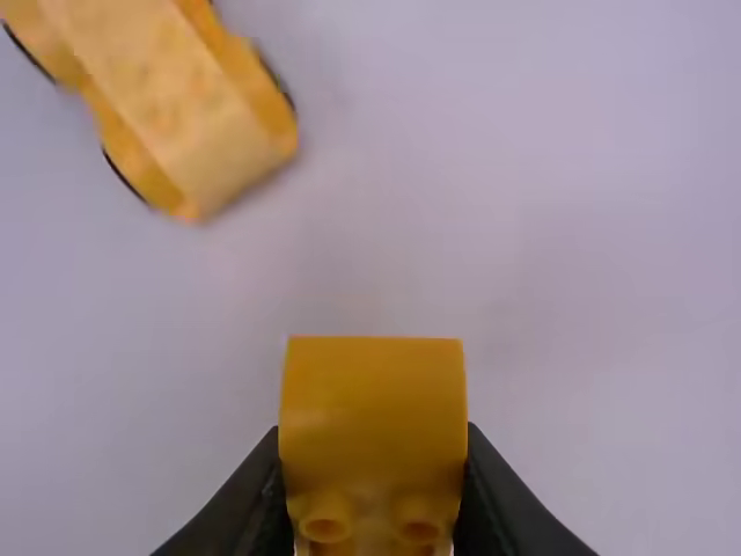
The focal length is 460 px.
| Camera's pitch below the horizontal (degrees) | 82 |
